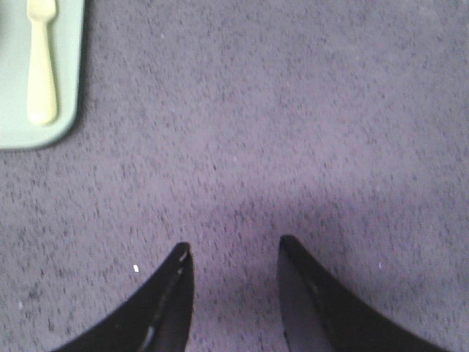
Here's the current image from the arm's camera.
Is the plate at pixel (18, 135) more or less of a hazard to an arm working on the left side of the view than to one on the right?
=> more
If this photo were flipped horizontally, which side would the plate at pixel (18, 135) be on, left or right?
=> right
